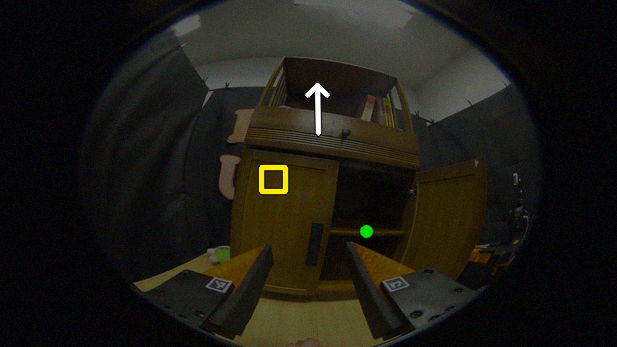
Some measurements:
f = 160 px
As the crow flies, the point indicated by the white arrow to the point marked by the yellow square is 0.72 m.
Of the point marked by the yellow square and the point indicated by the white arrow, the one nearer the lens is the point marked by the yellow square.
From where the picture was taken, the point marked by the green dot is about 0.43 m away.
